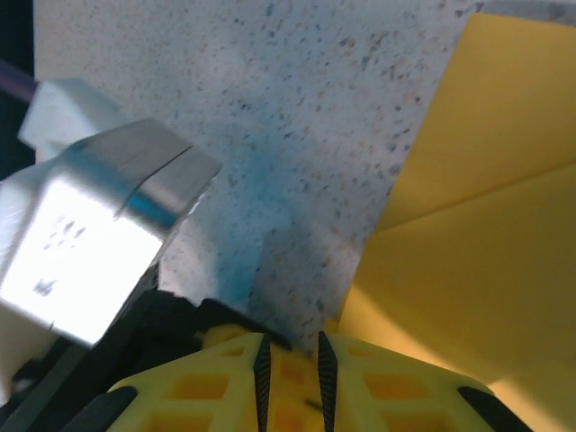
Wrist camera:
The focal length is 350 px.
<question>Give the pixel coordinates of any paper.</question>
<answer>486,207</answer>
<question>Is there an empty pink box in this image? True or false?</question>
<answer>false</answer>
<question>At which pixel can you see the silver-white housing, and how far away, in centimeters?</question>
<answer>90,243, 6.4 cm</answer>
